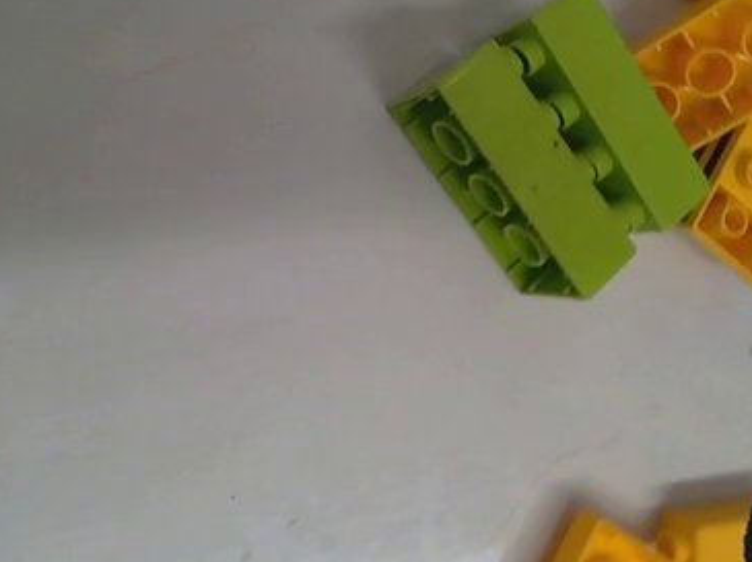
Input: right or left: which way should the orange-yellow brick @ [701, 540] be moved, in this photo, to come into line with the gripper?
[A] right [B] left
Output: B
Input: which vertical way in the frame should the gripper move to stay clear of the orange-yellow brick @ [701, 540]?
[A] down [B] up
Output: B
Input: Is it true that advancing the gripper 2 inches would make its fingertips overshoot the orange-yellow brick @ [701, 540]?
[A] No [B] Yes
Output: A
